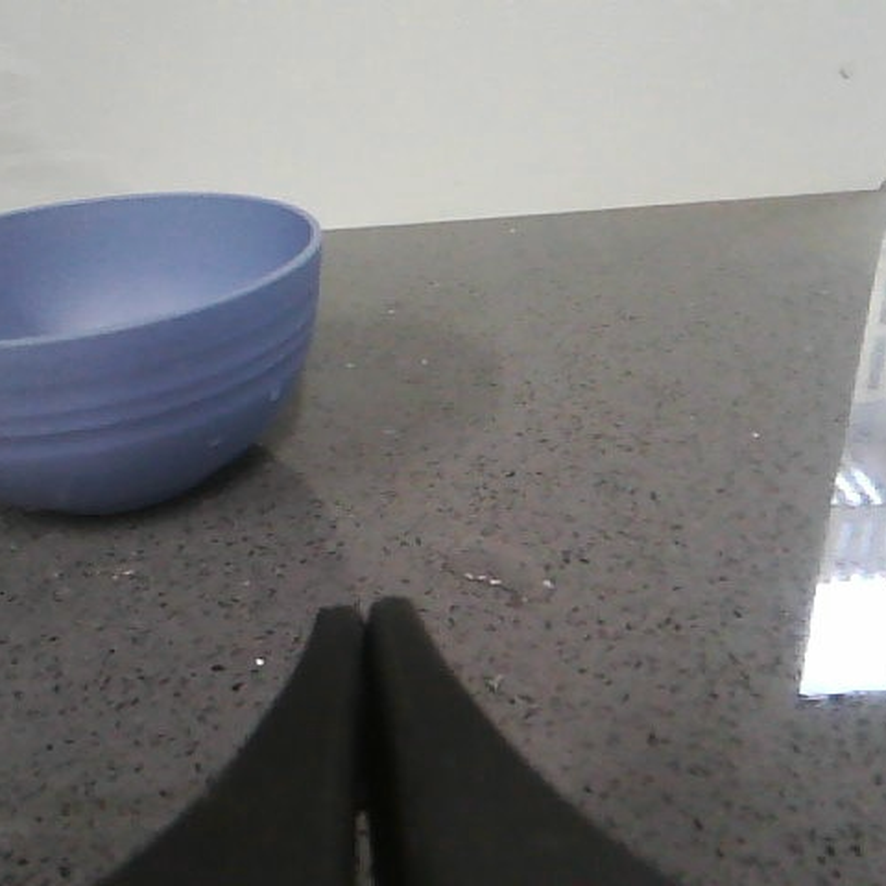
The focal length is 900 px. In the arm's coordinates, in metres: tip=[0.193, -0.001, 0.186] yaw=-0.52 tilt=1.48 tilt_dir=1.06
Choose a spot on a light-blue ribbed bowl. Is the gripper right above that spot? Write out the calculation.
Light-blue ribbed bowl: at (82, 351)
Where the gripper would land: below the image
Error right in the image ≈ -0.067 m
Error up in the image ≈ 0.110 m
Image right, in the arm's axes = (cos(yaw), sin(yaw)) = (cos(-0.52), sin(-0.52)) = (0.868, -0.497)
Image up, in the arm's axes = (-sin(yaw), cos(yaw)) = (0.497, 0.868)
Move = error right × image right + error up × image up = -0.067 × (0.868, -0.497) + 0.110 × (0.497, 0.868) = (-0.003, 0.129) m
Goal = tip + move = (0.193, -0.001) + (-0.003, 0.129) = (0.190, 0.128) m
Distance to move = √((-0.003)² + 0.129²) = 0.129 m
Lined up (within 0.02 m)? 0.129 ≥ 0.02, so no
